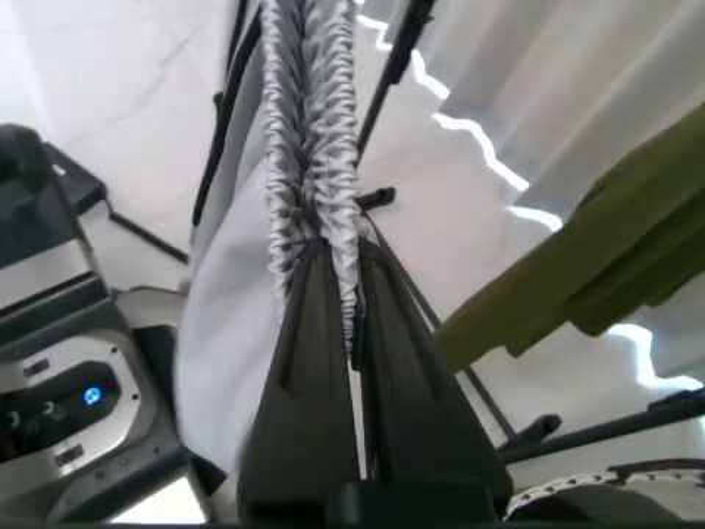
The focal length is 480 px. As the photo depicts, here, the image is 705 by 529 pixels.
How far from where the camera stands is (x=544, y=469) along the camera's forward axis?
1.113 meters

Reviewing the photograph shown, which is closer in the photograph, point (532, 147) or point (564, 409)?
point (564, 409)

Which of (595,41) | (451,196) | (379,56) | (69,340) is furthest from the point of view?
(379,56)

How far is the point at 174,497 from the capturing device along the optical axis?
1.496 ft

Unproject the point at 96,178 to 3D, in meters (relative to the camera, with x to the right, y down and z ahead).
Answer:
(-0.614, -0.207, 1.076)

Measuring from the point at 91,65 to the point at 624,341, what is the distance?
5.543ft

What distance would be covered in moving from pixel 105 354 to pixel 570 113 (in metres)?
1.334

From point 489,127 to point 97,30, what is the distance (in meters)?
1.278

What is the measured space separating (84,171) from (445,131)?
3.648ft

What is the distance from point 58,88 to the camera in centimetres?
122.0

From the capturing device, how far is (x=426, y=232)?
4.507 ft

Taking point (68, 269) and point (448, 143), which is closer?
point (68, 269)

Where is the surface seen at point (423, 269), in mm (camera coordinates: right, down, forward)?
(187, 14, 1309)

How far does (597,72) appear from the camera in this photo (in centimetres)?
127.1

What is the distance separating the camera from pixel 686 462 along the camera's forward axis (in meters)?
0.648

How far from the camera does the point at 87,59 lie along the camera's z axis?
1.306m

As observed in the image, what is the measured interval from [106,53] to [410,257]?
1.081 metres

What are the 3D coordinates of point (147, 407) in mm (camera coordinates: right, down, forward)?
(-222, 156, 493)

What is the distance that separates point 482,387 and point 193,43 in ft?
4.396

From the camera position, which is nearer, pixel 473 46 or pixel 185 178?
pixel 185 178

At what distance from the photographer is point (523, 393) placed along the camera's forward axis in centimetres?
120.0

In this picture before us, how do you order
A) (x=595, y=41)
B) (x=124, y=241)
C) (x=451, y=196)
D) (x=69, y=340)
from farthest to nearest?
(x=451, y=196) > (x=595, y=41) > (x=124, y=241) > (x=69, y=340)

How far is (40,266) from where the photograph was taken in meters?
0.511
